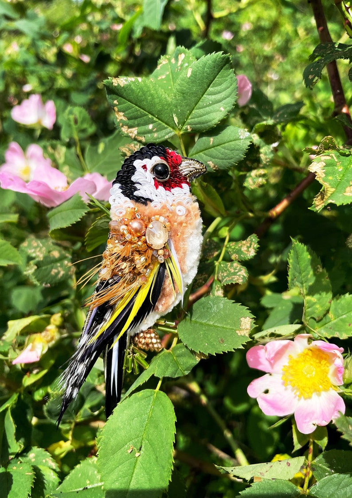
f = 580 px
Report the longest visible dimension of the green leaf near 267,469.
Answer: 36 mm
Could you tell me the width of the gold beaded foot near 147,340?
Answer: 12 mm
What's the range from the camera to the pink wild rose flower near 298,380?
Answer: 253 mm
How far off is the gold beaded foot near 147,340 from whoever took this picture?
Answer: 239 mm
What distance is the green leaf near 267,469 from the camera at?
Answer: 245 mm
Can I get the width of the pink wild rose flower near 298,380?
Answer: 48 mm
